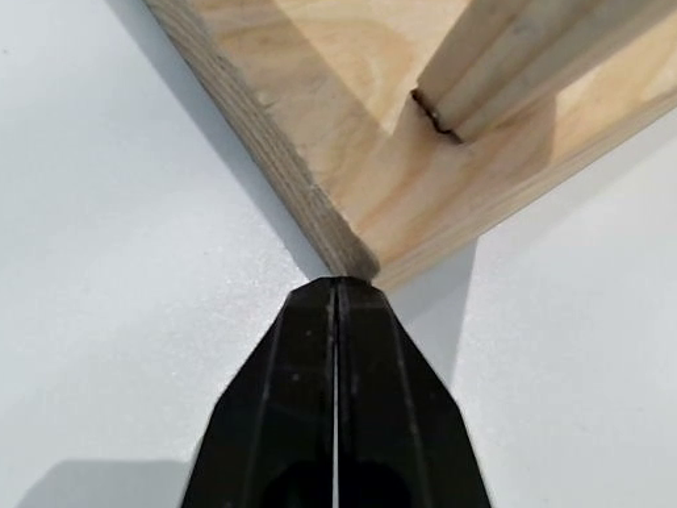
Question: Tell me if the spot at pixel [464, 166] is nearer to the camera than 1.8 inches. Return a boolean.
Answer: false

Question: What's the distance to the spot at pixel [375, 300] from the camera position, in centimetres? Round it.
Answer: 8 centimetres

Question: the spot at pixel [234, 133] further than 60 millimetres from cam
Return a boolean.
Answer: true

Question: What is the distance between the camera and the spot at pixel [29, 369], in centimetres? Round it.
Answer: 8 centimetres

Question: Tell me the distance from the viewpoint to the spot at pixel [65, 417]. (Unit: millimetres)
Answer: 80 millimetres

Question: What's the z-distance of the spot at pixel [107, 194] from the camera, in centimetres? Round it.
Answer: 10 centimetres

